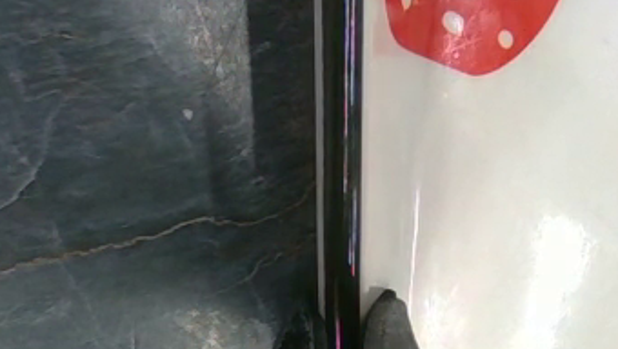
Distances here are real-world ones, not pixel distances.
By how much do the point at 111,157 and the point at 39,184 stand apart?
0.01 metres

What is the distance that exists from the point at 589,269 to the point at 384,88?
8.0 cm

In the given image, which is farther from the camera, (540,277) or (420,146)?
(540,277)

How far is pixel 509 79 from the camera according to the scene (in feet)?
0.45

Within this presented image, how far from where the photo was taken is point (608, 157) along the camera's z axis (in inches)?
6.30

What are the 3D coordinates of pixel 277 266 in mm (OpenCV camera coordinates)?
(-6, 17, 142)

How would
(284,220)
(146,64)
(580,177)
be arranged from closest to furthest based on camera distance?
(146,64) < (284,220) < (580,177)

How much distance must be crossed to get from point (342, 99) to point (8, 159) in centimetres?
4.9

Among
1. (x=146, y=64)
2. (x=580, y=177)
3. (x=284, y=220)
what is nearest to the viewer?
(x=146, y=64)

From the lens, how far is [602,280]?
0.18 metres

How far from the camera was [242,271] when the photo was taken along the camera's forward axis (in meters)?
0.14

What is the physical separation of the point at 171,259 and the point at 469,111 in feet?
0.19

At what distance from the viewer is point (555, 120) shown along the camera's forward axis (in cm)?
14.9

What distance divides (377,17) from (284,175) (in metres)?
0.03

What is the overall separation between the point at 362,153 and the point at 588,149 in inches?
2.11

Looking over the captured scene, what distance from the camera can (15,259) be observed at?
120 millimetres

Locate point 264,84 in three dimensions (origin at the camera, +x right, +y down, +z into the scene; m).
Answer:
(-0.007, -0.014, 0.123)

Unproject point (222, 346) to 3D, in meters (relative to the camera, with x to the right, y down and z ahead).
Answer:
(-0.016, 0.032, 0.146)

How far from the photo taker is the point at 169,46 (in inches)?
4.49

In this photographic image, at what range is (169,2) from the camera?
111 mm

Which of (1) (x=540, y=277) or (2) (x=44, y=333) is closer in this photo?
(2) (x=44, y=333)

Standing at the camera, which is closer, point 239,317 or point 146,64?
point 146,64

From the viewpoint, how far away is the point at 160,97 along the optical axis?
0.12 meters
